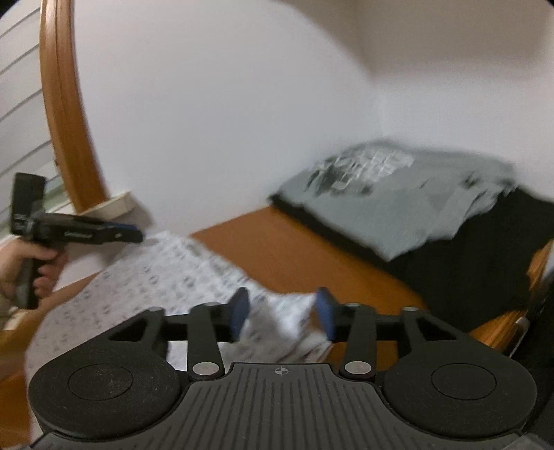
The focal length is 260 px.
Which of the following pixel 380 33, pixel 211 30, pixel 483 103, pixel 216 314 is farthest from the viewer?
pixel 380 33

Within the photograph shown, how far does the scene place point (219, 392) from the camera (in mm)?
49

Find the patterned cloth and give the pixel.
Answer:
[166, 277]

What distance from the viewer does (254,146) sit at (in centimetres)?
44.1

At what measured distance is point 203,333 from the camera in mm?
73

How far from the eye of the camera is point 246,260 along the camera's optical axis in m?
0.314

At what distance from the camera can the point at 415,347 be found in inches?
2.44

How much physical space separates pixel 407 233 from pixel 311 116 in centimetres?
34.3

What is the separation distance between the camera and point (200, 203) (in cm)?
43.4

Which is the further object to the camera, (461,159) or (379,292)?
(461,159)

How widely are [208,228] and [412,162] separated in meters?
0.362

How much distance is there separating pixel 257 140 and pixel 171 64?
209 millimetres

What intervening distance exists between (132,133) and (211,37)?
0.214 meters

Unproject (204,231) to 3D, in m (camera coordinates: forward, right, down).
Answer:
(0.435, -0.136, -0.002)

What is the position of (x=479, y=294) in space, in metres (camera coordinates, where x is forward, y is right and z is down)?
(0.150, 0.147, 0.047)

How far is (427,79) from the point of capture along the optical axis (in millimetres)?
365

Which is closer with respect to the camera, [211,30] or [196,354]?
[196,354]

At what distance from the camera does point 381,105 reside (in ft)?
1.643
